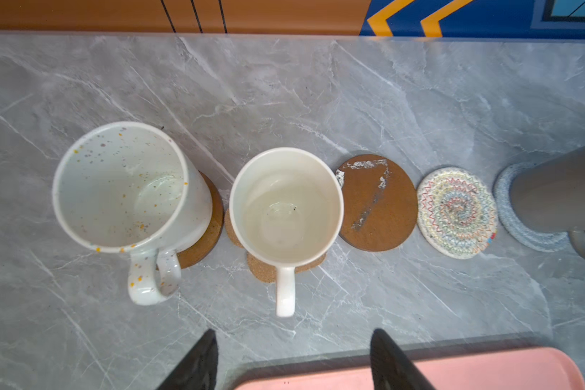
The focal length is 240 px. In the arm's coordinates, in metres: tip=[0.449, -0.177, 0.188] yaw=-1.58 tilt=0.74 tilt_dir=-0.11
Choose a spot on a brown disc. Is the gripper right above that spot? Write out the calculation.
Brown disc: pixel (378, 189)
Where the gripper would land: (282, 316)
Gap right in the image ~ 0.117 m
Gap up in the image ~ 0.118 m
Image right, in the arm's axes = (cos(yaw), sin(yaw)) = (cos(-1.58), sin(-1.58)) = (-0.009, -1.000)
Image up, in the arm's axes = (-sin(yaw), cos(yaw)) = (1.000, -0.009)
Move = gap right * image right + gap up * image up = 0.117 * (-0.009, -1.000) + 0.118 * (1.000, -0.009) = (0.117, -0.118) m
Goal = tip + move = (0.449, -0.177) + (0.117, -0.118) = (0.566, -0.295) m
Length of the move = sqrt(0.117**2 + (-0.118)**2) = 0.166 m
Lined up (within 0.02 m)? 0.166 >= 0.02, so no
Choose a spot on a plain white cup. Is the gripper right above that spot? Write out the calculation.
Plain white cup: pixel (276, 219)
Where the gripper would land: (282, 316)
Gap right in the image ~ -0.003 m
Gap up in the image ~ 0.083 m
Image right, in the arm's axes = (cos(yaw), sin(yaw)) = (cos(-1.58), sin(-1.58)) = (-0.009, -1.000)
Image up, in the arm's axes = (-sin(yaw), cos(yaw)) = (1.000, -0.009)
Move = gap right * image right + gap up * image up = -0.003 * (-0.009, -1.000) + 0.083 * (1.000, -0.009) = (0.083, 0.002) m
Goal = tip + move = (0.449, -0.177) + (0.083, 0.002) = (0.532, -0.175) m
Length of the move = sqrt(0.083**2 + 0.002**2) = 0.083 m
Lined up (within 0.02 m)? 0.083 >= 0.02, so no
